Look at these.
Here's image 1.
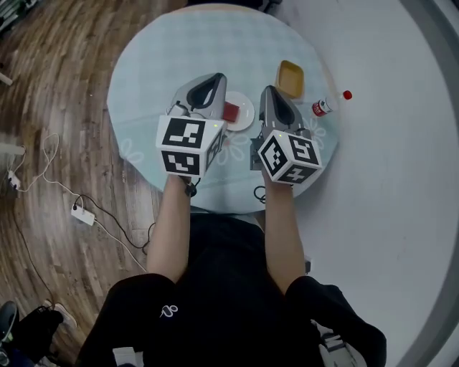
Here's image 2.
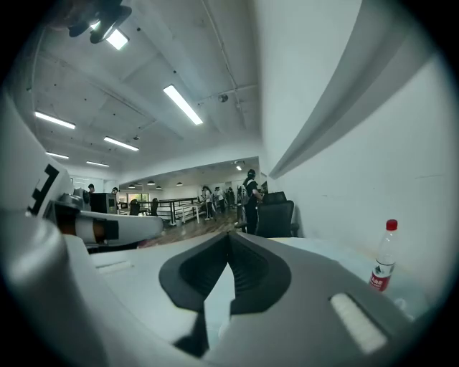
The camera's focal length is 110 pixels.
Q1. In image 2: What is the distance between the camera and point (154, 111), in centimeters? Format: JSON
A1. {"value_cm": 227}

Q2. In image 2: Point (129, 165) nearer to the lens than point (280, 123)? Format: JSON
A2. {"value": false}

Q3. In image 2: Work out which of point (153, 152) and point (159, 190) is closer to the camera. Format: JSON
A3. {"value": "point (153, 152)"}

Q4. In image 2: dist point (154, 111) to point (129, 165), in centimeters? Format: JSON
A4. {"value_cm": 387}

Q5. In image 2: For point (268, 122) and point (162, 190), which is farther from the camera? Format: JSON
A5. {"value": "point (162, 190)"}

